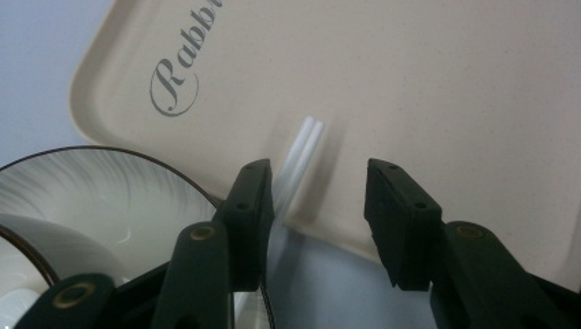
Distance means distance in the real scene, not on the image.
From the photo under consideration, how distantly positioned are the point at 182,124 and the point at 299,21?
0.087 meters

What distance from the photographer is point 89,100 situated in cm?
16.8

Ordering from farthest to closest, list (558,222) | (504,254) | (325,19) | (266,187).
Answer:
1. (325,19)
2. (558,222)
3. (266,187)
4. (504,254)

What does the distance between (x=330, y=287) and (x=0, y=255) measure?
0.526 ft

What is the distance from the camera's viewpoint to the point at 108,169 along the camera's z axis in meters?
0.139

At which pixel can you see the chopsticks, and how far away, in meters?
(302, 155), 0.145 meters

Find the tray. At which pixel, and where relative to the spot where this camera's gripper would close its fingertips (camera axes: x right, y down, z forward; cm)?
[444,103], offset (6.7, -3.8, 3.5)

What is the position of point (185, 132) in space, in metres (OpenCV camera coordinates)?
(-0.057, -0.017, 0.160)

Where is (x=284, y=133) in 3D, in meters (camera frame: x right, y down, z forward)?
(-0.003, -0.016, 0.153)

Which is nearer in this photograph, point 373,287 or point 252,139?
point 373,287

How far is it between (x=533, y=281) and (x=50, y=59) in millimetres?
252

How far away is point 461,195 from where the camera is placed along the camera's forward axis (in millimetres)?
138

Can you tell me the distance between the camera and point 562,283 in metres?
0.126

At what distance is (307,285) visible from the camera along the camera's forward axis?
5.43 inches

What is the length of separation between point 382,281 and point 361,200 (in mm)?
38

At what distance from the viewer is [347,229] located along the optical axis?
0.141 m

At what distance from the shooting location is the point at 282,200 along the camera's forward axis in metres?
0.133

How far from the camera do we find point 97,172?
0.141 metres

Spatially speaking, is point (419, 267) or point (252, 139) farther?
point (252, 139)

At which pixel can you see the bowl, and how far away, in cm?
(88, 199), 14.8 cm
